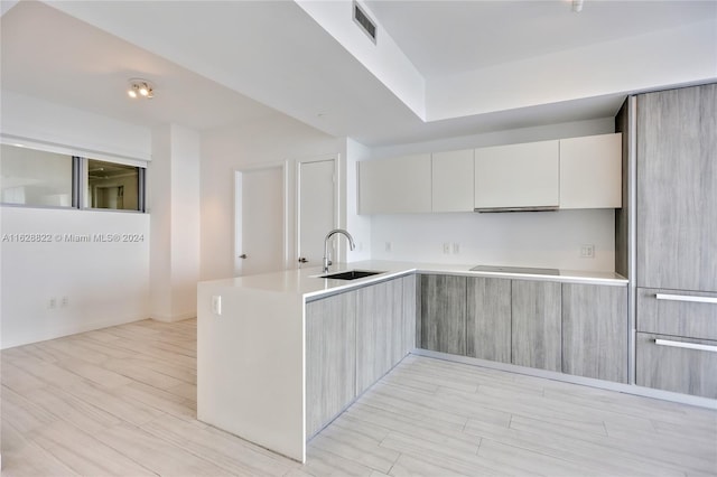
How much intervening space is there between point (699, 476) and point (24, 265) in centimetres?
579

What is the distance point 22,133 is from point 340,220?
11.5 feet

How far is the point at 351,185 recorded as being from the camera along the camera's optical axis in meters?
3.88

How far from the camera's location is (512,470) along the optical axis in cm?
176

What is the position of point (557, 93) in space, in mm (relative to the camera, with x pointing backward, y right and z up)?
(-2748, 1601, 1168)

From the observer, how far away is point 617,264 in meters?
2.99

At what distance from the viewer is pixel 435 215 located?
154 inches

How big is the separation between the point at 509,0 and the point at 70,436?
12.6 feet

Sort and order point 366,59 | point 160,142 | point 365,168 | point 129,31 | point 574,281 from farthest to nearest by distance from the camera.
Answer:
point 160,142
point 365,168
point 574,281
point 366,59
point 129,31

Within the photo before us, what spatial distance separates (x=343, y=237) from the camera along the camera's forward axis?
12.5 ft

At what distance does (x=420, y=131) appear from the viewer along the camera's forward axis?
11.8ft

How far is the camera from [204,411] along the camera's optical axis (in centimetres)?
220

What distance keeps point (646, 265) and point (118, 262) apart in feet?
18.7

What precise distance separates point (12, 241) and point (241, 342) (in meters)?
3.42

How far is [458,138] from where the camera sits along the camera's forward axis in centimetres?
376

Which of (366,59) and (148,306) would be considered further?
(148,306)

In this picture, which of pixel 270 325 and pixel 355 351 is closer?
pixel 270 325

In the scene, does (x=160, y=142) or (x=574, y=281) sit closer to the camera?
(x=574, y=281)

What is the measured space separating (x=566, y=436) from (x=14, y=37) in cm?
482

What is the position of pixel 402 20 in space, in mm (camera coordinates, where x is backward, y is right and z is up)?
(-2391, 310, 1526)

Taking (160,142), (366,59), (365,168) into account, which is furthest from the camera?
(160,142)

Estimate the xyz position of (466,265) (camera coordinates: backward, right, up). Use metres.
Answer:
(-3.62, 1.15, -0.29)

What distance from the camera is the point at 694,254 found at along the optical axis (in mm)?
2420
